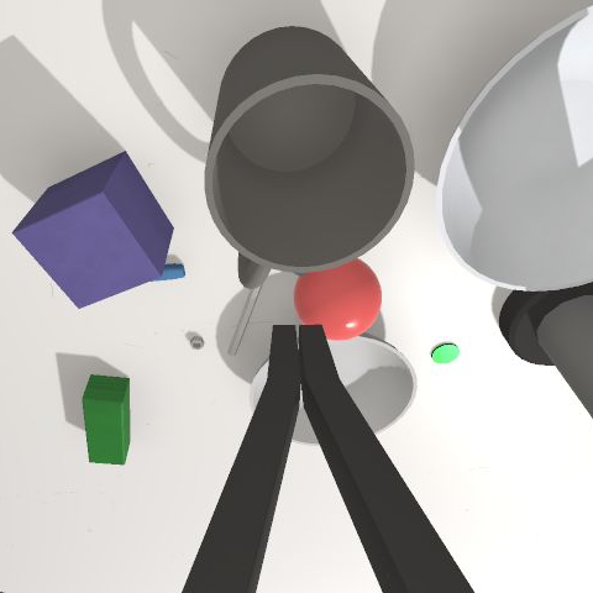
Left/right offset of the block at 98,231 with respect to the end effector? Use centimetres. 9.3 cm to the left
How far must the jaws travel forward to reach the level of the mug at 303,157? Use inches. 6.5 in
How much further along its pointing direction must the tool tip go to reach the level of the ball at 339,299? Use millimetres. 119 mm
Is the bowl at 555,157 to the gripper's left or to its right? Right
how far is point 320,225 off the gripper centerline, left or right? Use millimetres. 19 mm to the right
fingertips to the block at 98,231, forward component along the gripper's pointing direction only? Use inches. 4.4 in
